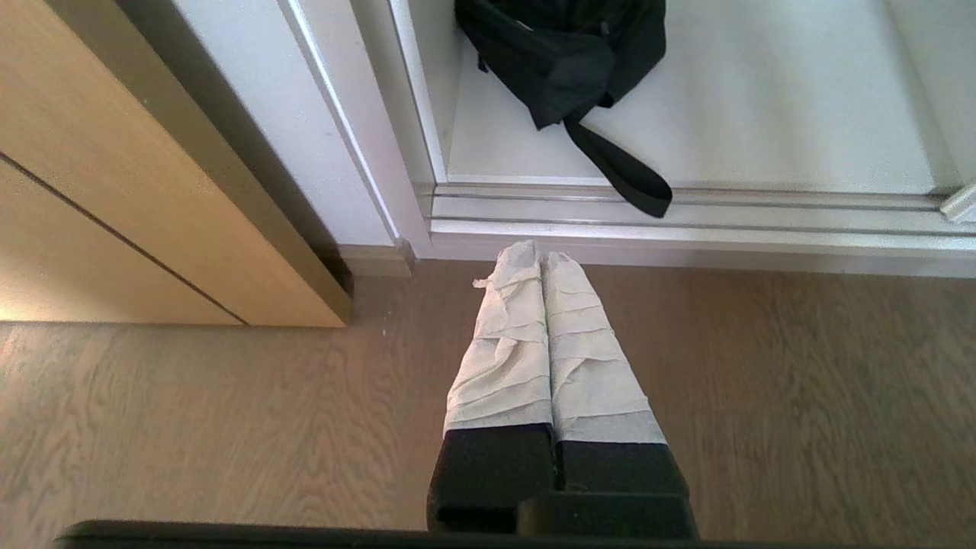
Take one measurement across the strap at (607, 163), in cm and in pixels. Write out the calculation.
True size ≈ 18.5 cm
Edges: (569, 136), (668, 205)
Size in pixels = sqrt((668 - 569)^2 + (205 - 136)^2) = 121 px
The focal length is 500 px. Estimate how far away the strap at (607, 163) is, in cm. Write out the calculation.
Depth = focal length * true size / size in pixels = 500 * 18.5 / 121 = 76.4 cm
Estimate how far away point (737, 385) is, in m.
0.70
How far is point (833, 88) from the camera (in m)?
0.80
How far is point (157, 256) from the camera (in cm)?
57.2
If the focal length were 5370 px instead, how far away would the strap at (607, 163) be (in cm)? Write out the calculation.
Depth = focal length * true size / size in pixels = 5370 * 18.5 / 121 = 821.0 cm
